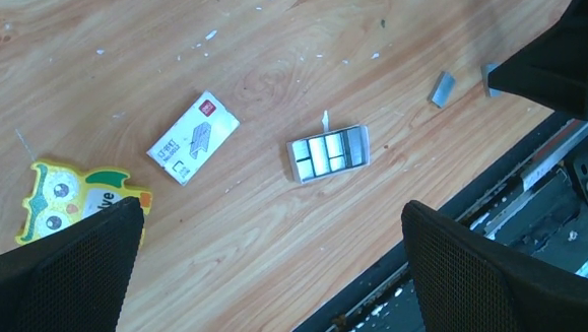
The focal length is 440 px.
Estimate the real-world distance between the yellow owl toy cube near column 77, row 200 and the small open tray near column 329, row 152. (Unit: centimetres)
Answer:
16.9 cm
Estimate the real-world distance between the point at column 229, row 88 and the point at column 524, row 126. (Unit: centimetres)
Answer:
27.2 cm
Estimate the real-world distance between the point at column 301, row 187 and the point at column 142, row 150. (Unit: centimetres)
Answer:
11.4 cm
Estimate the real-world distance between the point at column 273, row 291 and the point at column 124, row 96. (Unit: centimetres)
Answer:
17.1 cm
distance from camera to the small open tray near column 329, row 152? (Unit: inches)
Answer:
12.6 in
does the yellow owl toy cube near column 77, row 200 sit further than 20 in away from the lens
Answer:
No
